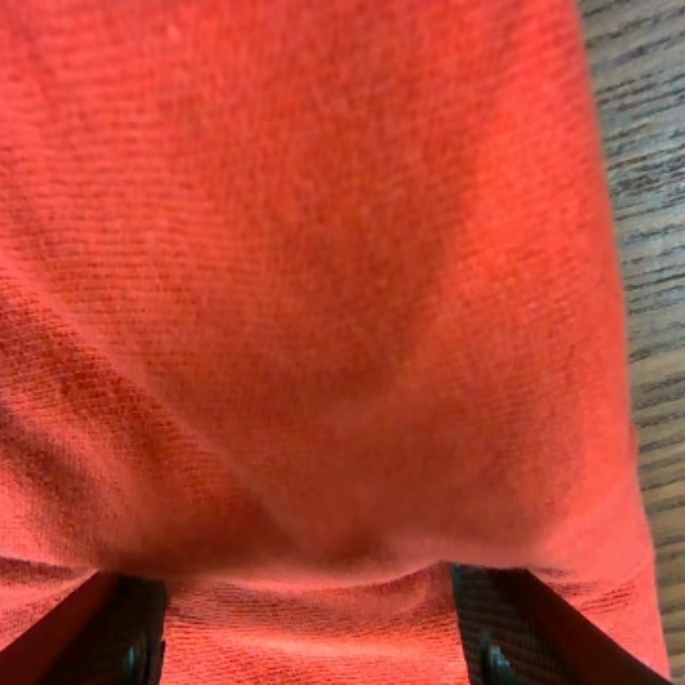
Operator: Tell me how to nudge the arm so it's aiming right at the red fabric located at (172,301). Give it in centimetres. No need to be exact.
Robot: 2 centimeters left, then 5 centimeters up.
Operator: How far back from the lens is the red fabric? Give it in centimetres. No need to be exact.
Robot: About 7 centimeters.
